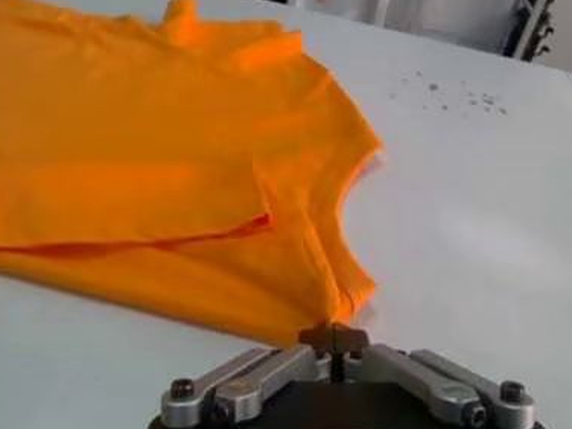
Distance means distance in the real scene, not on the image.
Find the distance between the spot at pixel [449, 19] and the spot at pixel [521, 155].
Around 154.2 centimetres.
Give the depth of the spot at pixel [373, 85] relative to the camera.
Around 47.7 centimetres.
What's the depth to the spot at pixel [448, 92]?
Around 49.3 centimetres.
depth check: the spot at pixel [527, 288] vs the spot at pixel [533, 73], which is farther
The spot at pixel [533, 73].
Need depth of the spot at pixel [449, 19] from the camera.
Around 176.4 centimetres.
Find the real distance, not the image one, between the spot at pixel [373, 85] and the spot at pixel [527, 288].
Around 25.6 centimetres.
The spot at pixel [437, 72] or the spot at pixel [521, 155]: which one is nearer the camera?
The spot at pixel [521, 155].
